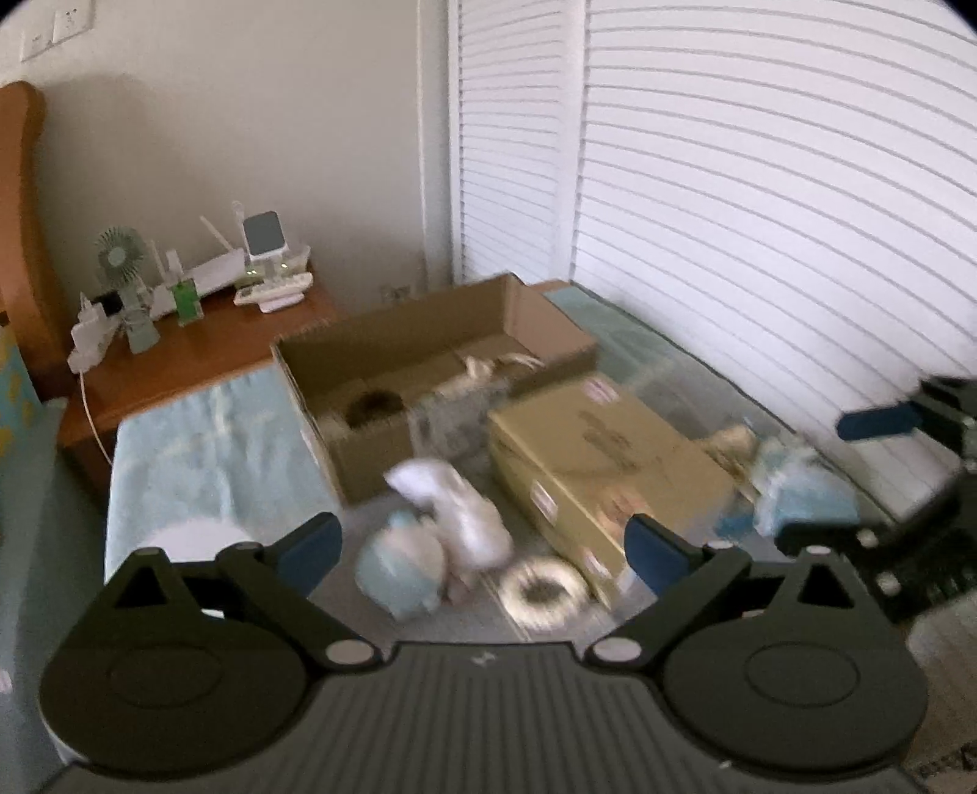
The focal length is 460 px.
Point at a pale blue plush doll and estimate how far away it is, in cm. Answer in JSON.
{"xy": [400, 571], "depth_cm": 21.9}
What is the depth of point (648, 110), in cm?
38.9
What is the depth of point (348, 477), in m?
0.279
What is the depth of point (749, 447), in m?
0.301
